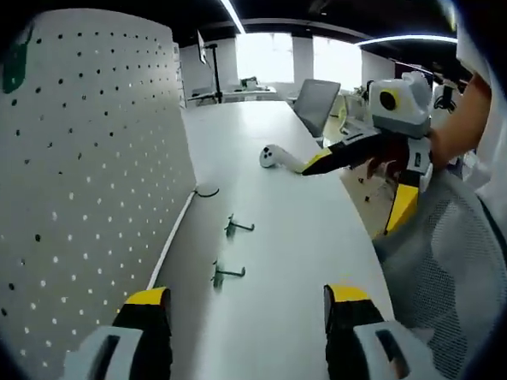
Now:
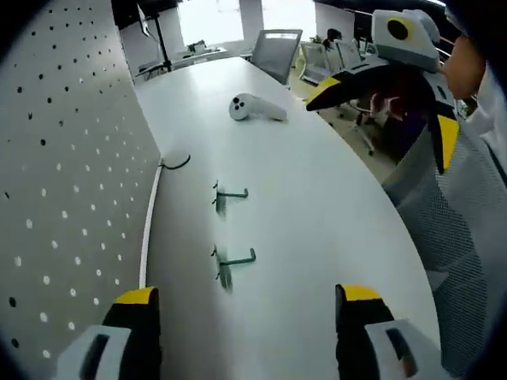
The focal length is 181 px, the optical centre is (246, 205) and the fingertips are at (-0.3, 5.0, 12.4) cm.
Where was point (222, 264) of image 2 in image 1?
[218, 271]
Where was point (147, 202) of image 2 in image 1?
[175, 217]
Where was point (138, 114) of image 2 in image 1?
[181, 140]
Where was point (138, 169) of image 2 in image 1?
[166, 186]
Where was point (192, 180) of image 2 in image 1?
[216, 209]
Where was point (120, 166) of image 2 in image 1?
[151, 180]
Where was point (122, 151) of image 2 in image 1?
[156, 168]
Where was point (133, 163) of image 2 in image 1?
[163, 181]
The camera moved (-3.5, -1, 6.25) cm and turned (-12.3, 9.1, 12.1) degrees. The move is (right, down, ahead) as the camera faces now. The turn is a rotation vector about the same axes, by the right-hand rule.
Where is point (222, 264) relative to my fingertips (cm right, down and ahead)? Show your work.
Same point in image 1: (218, 271)
Lens distortion: too large to triangulate
Depth by eye: about 17.8 cm
Right of the camera: about -2.4 cm
Down from the camera: about 6.1 cm
From the fingertips = (right, down, depth) - fingertips = (-2.4, 6.1, 17.8) - (-0.3, 5.0, 12.4) = (-2.1, 1.1, 5.4) cm
Between the fingers? no
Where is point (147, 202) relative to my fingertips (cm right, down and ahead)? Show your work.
Same point in image 1: (175, 217)
Lens distortion: too large to triangulate
Depth by eye: about 23.3 cm
Right of the camera: about -14.2 cm
Down from the camera: about -0.4 cm
From the fingertips = (right, down, depth) - fingertips = (-14.2, -0.4, 23.3) - (-0.3, 5.0, 12.4) = (-13.9, -5.4, 10.9) cm
Between the fingers? no
